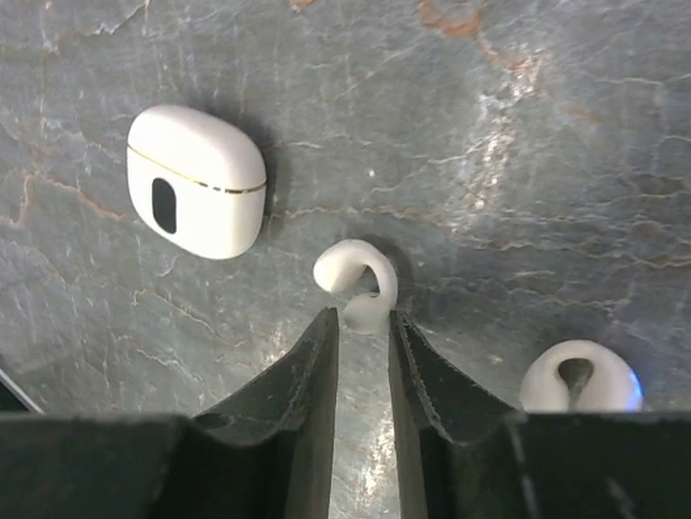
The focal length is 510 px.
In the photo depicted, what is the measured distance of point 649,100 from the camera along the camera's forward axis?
3.99 inches

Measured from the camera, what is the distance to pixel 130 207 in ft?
0.721

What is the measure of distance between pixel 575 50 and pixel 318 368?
86 millimetres

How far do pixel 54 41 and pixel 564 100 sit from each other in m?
0.206

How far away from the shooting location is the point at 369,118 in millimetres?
141

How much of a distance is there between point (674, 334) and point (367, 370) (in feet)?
0.298

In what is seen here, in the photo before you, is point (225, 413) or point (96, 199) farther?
point (96, 199)

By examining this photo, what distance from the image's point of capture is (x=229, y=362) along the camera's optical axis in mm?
212

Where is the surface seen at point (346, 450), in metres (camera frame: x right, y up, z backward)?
(0.000, -0.069, -0.188)

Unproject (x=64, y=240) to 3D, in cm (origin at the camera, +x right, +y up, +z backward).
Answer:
(-14.0, 1.0, -26.1)

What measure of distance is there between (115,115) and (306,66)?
9.9 cm

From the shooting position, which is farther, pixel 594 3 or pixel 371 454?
pixel 371 454

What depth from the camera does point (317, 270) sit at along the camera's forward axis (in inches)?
6.18

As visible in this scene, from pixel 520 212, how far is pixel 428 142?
0.098 feet

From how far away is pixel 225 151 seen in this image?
152 mm

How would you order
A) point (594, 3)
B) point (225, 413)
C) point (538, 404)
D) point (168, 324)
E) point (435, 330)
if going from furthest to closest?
1. point (168, 324)
2. point (435, 330)
3. point (538, 404)
4. point (594, 3)
5. point (225, 413)

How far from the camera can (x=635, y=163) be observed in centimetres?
10.7

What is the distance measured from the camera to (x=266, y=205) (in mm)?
173

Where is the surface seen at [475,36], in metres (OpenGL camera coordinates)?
(0.031, 0.052, -0.118)

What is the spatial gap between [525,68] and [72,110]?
0.193 m

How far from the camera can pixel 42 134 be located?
0.242 m

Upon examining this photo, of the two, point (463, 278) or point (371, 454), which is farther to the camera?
point (371, 454)

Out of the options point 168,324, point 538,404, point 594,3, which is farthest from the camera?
point 168,324
